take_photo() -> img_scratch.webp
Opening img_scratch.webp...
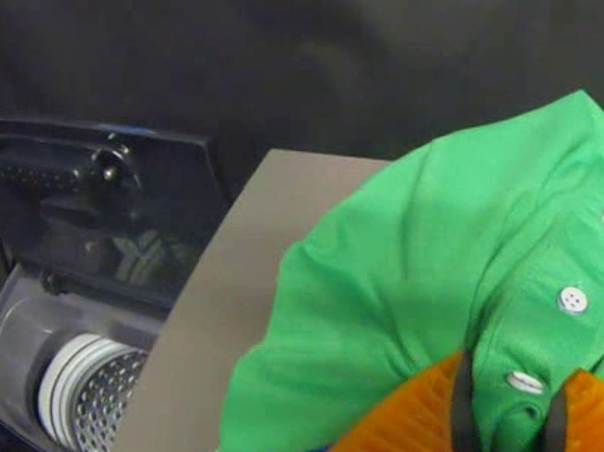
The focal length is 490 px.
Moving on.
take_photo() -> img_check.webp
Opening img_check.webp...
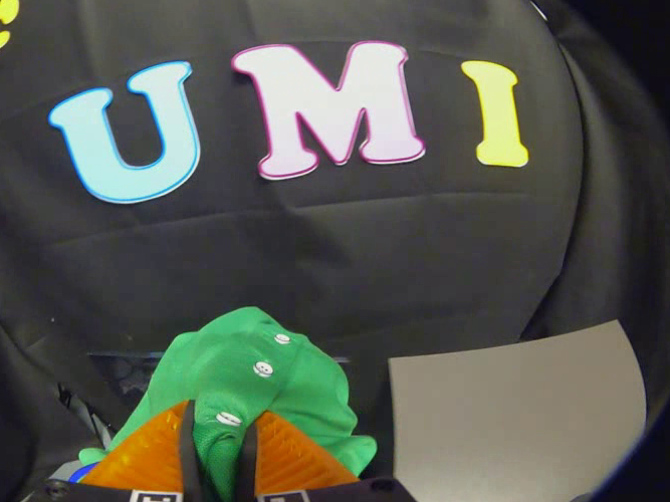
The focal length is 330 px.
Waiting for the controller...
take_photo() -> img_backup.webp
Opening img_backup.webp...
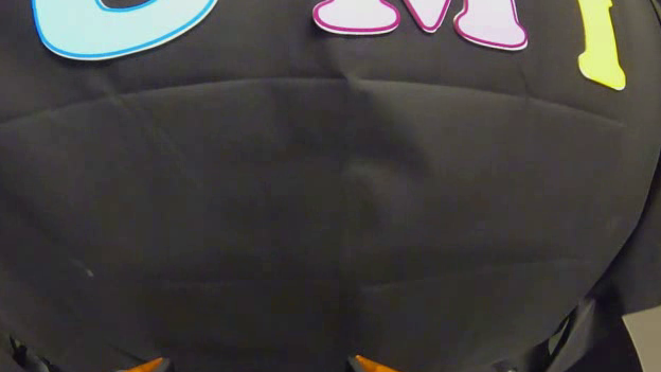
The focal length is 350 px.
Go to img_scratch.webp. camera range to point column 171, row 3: 62.6 centimeters
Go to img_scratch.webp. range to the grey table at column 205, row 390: 19.2 centimeters
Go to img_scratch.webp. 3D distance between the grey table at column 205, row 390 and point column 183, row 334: 3.3 centimeters
